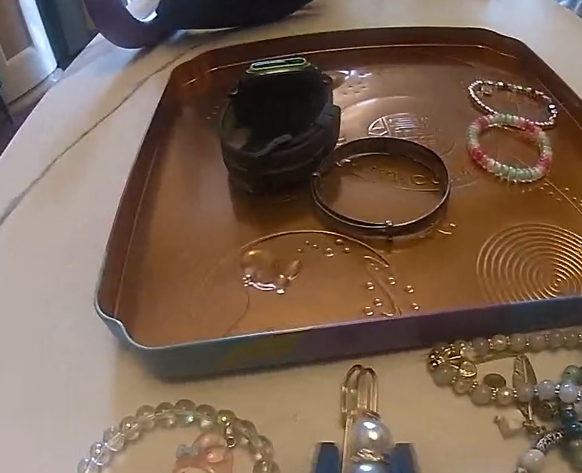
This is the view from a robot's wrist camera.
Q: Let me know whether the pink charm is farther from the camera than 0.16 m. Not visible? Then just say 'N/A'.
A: No
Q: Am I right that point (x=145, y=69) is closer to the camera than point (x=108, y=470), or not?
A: No
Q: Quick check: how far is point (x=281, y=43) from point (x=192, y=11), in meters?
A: Close to 0.108 m.
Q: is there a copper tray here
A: Yes
